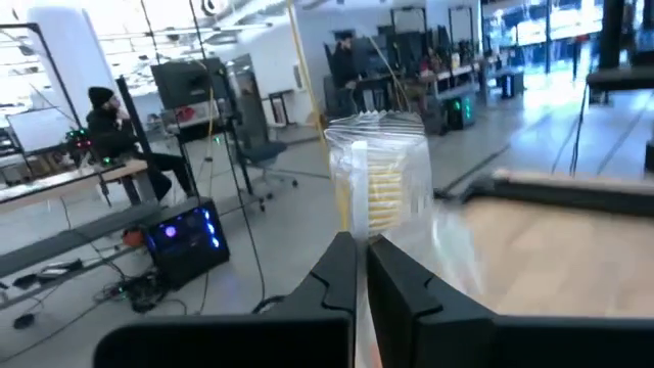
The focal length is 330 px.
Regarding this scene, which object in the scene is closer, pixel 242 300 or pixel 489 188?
pixel 489 188

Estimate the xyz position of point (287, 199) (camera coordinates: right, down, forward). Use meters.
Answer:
(-0.442, 0.132, 3.495)

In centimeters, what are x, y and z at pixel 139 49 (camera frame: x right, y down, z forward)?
(-270.5, -195.8, 466.2)

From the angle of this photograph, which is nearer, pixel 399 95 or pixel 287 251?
pixel 287 251

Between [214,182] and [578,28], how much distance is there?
5.463 m

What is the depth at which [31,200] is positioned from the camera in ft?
5.993

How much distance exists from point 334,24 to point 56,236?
497.5cm

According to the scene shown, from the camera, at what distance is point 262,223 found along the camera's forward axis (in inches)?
119.47

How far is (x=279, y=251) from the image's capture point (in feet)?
8.082

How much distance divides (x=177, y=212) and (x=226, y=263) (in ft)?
1.686

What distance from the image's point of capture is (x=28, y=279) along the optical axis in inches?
86.51

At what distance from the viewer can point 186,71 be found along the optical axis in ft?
9.216

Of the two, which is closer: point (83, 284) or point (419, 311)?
point (419, 311)

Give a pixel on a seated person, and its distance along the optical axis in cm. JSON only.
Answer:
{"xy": [107, 129], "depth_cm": 246.0}

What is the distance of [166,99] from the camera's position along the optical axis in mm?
2767

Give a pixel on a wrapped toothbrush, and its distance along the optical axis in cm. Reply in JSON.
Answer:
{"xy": [380, 184], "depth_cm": 9.9}

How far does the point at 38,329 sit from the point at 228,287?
1.230m

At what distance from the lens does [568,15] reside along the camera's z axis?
4729mm

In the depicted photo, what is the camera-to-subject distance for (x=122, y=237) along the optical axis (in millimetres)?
2464
